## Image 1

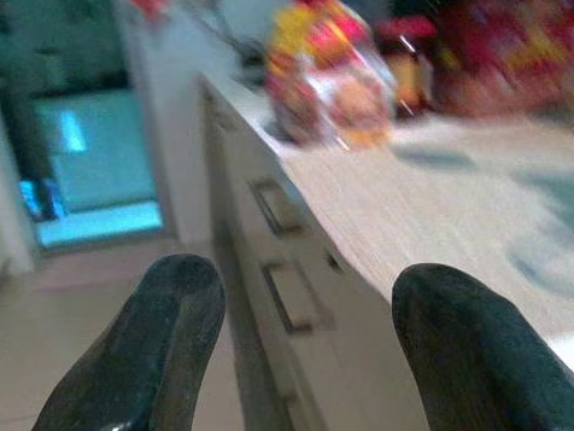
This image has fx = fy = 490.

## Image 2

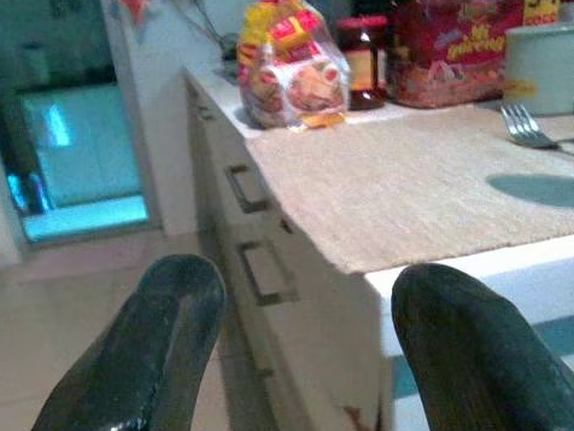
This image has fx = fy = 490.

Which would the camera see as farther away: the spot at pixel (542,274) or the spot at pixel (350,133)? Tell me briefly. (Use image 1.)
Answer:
The spot at pixel (350,133), by depth.
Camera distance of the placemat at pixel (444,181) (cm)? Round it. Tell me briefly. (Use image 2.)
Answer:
35 centimetres.
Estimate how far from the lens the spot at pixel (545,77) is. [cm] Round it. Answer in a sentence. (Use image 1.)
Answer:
I'd estimate 53 centimetres.
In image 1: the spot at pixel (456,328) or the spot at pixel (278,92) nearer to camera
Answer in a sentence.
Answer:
It looks like the spot at pixel (456,328) is nearer.
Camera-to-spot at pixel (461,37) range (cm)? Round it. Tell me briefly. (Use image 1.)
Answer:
52 centimetres from the camera.
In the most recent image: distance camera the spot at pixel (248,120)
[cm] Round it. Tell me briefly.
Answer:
Roughly 62 centimetres.
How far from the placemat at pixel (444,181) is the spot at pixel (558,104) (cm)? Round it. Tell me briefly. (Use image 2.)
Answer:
Around 21 centimetres.
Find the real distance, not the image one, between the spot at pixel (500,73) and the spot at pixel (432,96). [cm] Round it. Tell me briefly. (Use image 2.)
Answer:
Approximately 8 centimetres.
